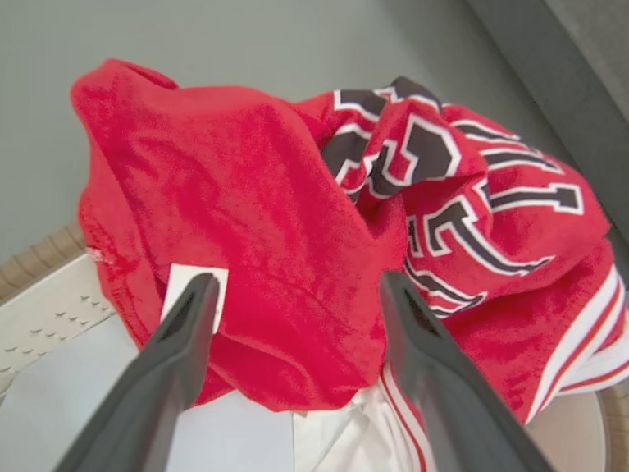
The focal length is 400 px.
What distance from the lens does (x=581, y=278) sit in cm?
15.9

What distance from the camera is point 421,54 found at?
420mm

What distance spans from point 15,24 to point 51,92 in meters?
0.071

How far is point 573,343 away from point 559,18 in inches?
9.80

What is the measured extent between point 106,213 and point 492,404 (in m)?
0.134

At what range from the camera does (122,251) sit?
14.4 cm

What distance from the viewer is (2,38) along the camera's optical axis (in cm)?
31.0

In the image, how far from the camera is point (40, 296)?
15.5cm

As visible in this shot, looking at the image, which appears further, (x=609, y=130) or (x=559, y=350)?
(x=609, y=130)

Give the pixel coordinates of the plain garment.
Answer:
[241,208]

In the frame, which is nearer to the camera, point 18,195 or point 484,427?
point 484,427

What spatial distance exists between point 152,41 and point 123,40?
2.5 cm

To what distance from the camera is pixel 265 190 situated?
0.138 m

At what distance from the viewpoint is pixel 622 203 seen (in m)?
0.324

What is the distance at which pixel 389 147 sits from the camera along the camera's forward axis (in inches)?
5.63

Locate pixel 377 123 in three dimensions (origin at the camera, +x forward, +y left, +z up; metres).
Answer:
(0.149, -0.023, 0.041)

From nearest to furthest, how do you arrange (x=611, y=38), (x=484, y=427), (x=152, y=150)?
(x=484, y=427) → (x=152, y=150) → (x=611, y=38)

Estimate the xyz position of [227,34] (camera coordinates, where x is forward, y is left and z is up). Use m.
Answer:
(0.369, 0.080, 0.186)
